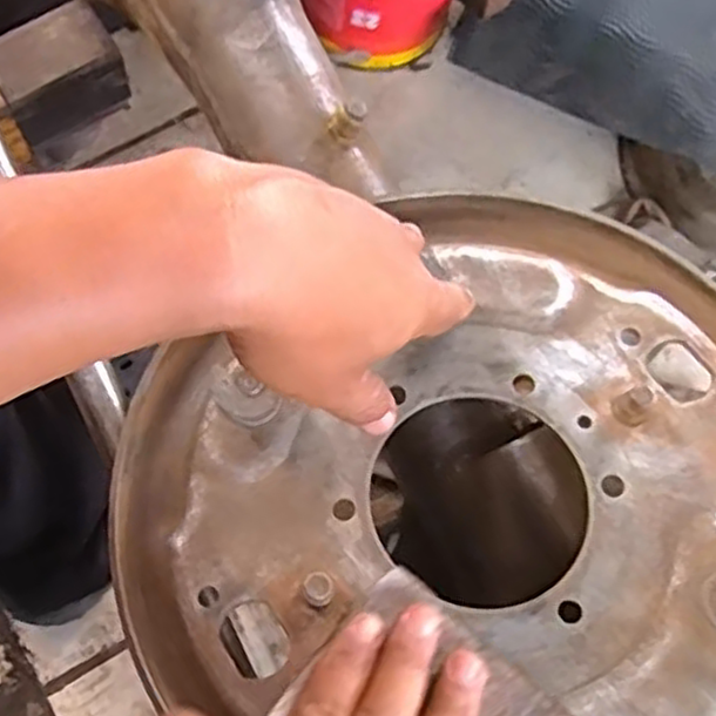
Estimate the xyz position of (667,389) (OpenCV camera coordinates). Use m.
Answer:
(0.135, 0.014, 0.377)

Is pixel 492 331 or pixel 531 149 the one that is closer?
pixel 492 331

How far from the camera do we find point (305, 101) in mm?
430

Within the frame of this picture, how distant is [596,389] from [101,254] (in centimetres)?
23.9

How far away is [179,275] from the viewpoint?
0.736 feet

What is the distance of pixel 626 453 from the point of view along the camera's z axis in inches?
14.34

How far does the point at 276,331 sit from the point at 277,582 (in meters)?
0.13

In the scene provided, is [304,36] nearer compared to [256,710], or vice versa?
[256,710]

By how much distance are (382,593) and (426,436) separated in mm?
100

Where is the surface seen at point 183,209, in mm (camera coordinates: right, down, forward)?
(-48, -40, 223)

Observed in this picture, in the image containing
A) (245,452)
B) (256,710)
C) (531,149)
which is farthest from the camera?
(531,149)

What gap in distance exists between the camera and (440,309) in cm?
30.8

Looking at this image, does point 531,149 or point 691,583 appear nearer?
point 691,583

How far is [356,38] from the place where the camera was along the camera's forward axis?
776 mm

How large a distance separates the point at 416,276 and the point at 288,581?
0.446ft

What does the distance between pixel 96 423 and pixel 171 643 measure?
0.10 m

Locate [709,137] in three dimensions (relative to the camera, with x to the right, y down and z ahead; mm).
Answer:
(283, -177, 708)

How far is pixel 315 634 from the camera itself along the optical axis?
0.33m

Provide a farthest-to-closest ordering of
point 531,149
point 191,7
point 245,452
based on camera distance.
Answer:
point 531,149
point 191,7
point 245,452

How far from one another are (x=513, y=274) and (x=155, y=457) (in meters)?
0.18

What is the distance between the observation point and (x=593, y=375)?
14.87 inches

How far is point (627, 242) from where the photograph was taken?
41.0cm

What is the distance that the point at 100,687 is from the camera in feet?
2.11
